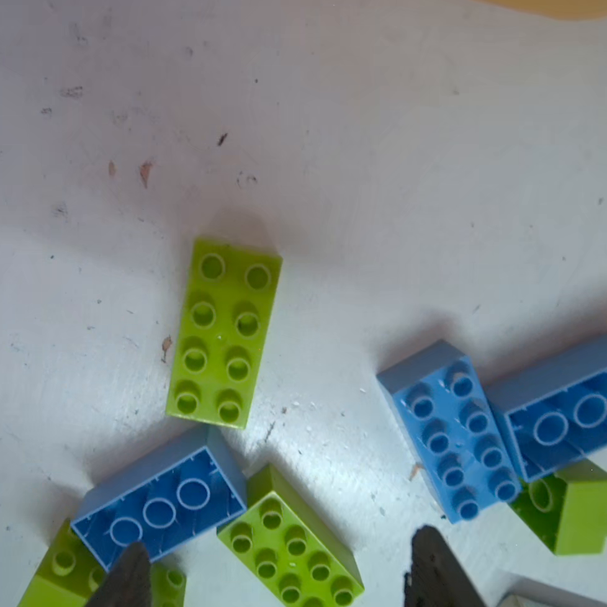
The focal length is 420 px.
Which side of the image would the lime green lego at column 234, row 275 move toward on its way to the blue lego at column 602, row 391, the left or the right? -> Right.
Does the blue brick at column 433, row 386 have to shift right to be in line with the gripper, which stays put? -> No.
Should a helper move the lime green brick at column 565, row 503 left or right, as seen here, to put it in line with the gripper? -> Left.
